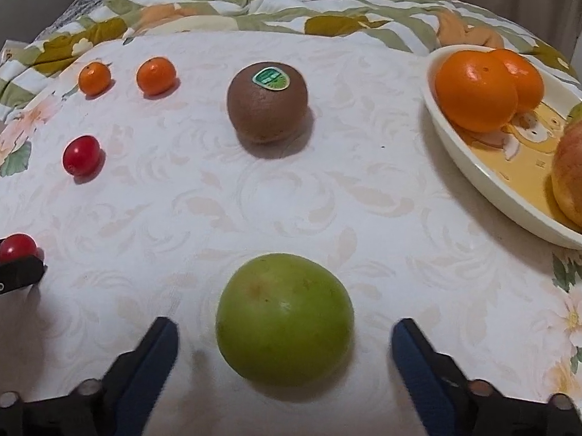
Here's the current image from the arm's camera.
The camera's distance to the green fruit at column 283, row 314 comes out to 10cm.
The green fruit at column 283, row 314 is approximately 5cm in width.
